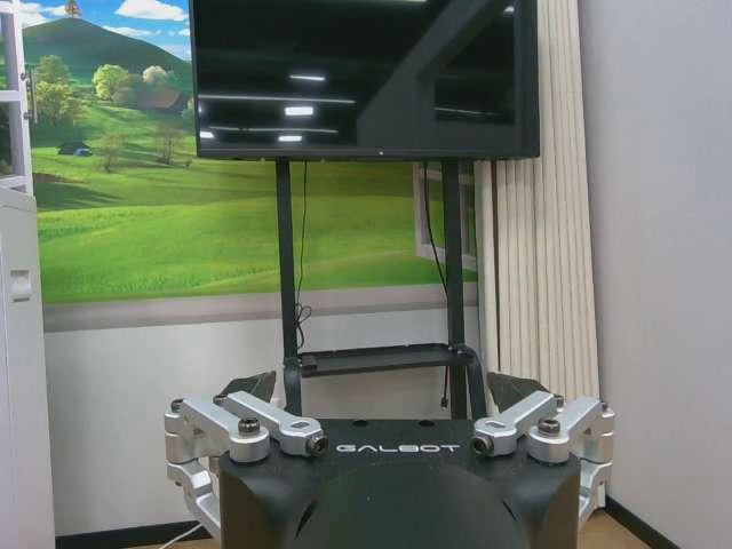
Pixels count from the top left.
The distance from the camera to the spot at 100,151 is one hundred thirty-four centimetres.
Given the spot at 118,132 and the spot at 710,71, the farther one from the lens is the spot at 118,132.
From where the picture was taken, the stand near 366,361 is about one hundred twenty-three centimetres away.
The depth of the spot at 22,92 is one hundred thirty centimetres.
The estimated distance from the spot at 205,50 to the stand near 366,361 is ninety-one centimetres.
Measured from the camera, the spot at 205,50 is one hundred twelve centimetres away.
